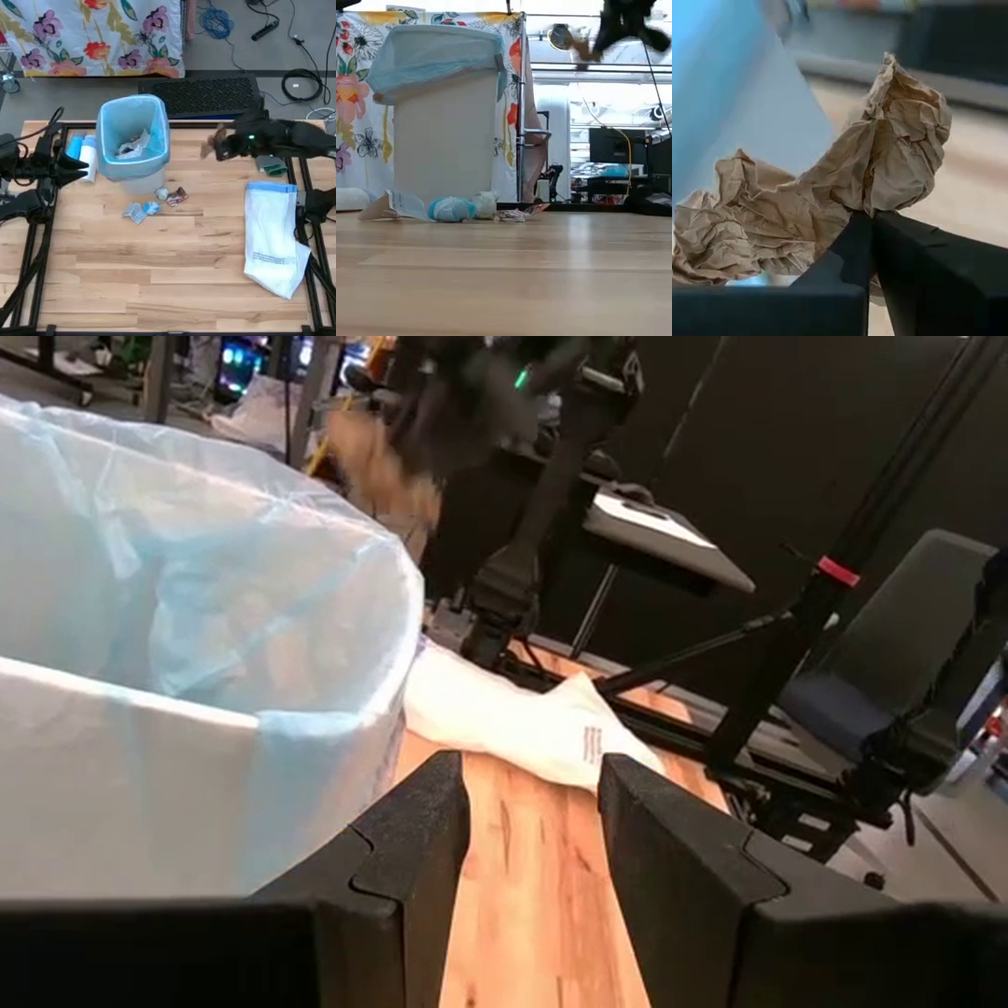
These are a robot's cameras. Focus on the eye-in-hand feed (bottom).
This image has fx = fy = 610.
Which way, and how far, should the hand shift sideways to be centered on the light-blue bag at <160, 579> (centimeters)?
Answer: 15.8 centimeters left
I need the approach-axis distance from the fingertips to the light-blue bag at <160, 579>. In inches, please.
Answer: 7.0 inches
